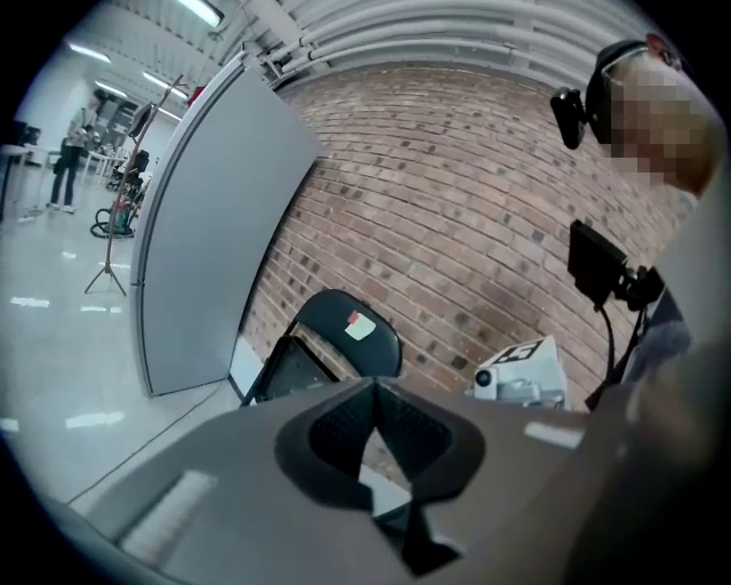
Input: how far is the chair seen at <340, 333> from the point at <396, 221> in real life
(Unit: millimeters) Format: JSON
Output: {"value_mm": 432}
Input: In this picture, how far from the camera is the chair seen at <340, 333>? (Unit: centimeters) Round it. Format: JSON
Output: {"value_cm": 57}
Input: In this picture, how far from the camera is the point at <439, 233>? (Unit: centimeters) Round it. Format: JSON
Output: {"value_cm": 51}
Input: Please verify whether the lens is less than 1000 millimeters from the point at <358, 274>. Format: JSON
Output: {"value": true}
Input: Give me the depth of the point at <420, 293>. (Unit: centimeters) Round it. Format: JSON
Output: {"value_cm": 53}
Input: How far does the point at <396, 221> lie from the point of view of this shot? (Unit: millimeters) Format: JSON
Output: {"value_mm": 572}
